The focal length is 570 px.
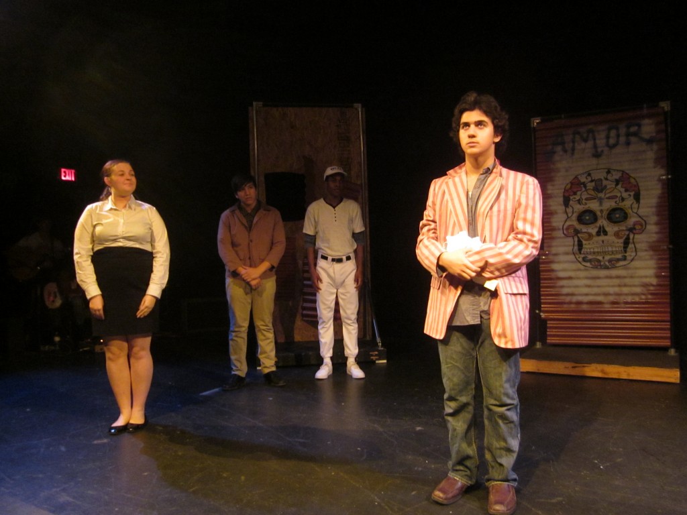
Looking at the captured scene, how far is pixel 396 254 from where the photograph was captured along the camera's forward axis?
6.56 m

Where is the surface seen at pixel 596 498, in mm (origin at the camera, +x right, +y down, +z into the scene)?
(1051, 1000, 2344)

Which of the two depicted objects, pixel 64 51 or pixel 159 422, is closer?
pixel 159 422

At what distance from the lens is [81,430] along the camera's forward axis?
346cm

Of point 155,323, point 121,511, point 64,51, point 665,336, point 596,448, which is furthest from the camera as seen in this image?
point 64,51

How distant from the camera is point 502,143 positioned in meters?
2.38

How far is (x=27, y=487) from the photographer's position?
8.55ft

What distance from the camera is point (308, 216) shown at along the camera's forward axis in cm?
480

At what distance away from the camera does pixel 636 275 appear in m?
4.90

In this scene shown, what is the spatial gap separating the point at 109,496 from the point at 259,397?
5.56 feet

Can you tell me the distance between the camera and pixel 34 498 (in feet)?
8.14

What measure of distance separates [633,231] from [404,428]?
2977 mm

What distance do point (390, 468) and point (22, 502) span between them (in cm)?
164

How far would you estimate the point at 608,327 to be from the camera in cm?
500

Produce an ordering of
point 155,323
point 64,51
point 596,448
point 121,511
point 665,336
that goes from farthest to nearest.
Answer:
point 64,51, point 665,336, point 155,323, point 596,448, point 121,511

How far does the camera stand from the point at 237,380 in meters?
4.43

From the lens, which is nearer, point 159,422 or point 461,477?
point 461,477

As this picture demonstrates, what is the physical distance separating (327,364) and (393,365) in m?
0.73

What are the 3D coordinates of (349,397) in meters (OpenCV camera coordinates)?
(0.04, 1.01, 4.06)

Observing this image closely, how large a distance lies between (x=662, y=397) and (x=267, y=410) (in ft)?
8.88

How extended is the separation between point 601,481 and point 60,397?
3.75 meters

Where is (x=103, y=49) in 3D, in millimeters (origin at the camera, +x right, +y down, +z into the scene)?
(-2525, -2193, 5949)

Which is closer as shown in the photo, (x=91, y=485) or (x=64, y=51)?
(x=91, y=485)
